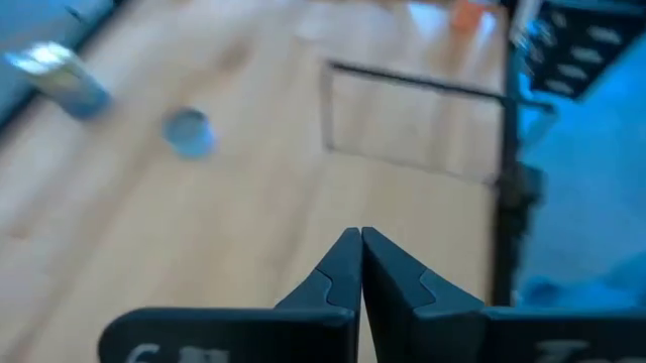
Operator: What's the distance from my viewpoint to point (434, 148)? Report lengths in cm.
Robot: about 46.9 centimeters
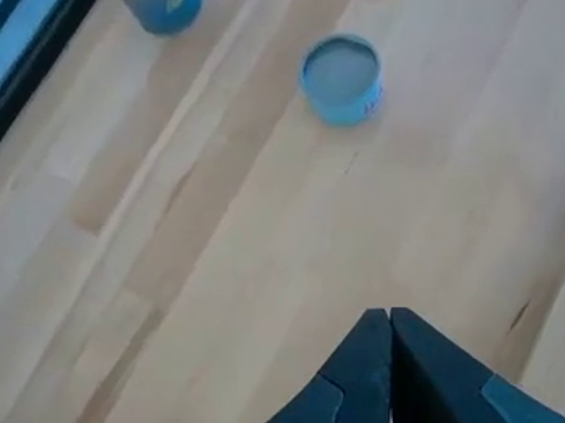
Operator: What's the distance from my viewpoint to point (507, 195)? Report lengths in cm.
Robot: about 37.8 centimeters
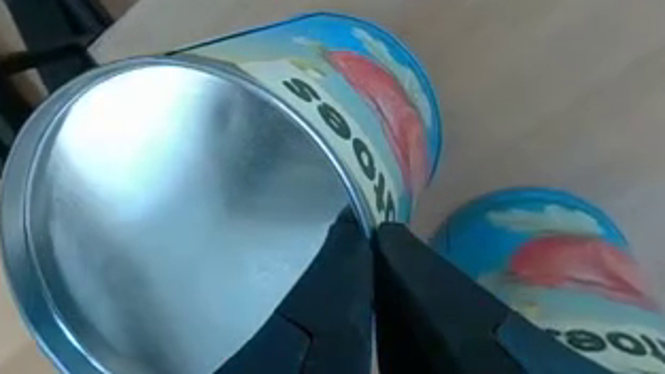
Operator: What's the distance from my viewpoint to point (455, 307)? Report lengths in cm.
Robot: about 7.7 centimeters
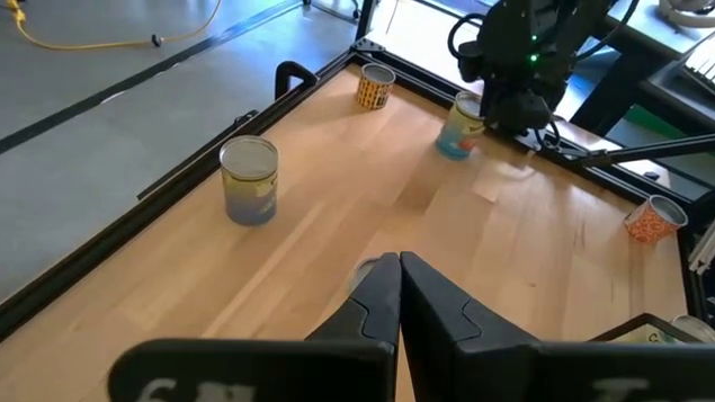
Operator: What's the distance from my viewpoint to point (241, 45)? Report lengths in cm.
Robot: about 229.7 centimeters
